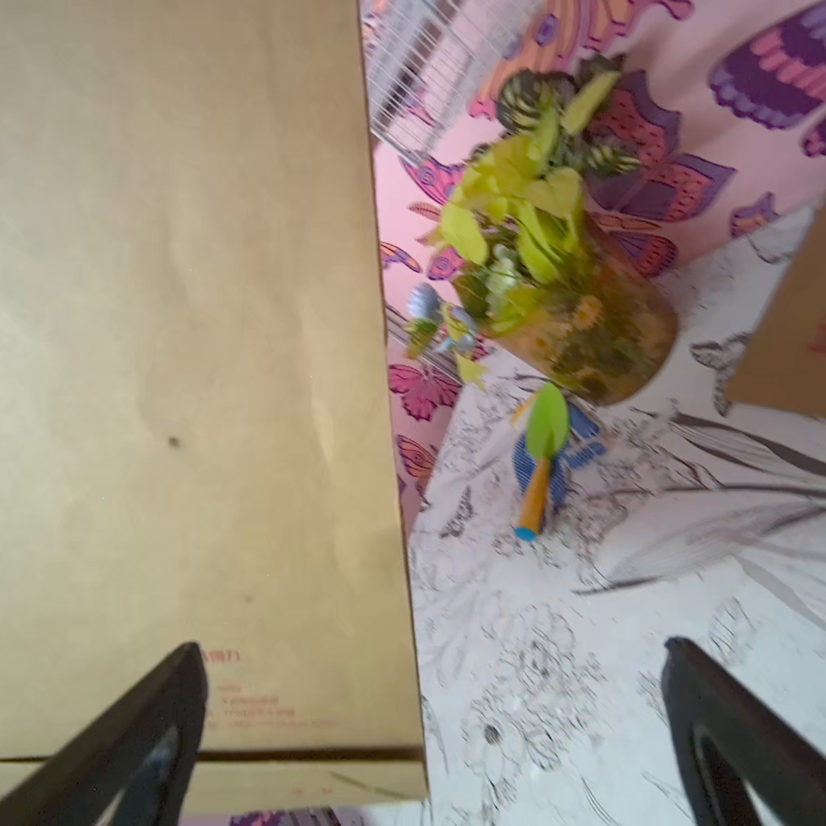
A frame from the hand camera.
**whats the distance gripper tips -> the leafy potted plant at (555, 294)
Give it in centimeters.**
approx. 43.3 cm

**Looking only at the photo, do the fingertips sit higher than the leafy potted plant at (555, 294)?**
no

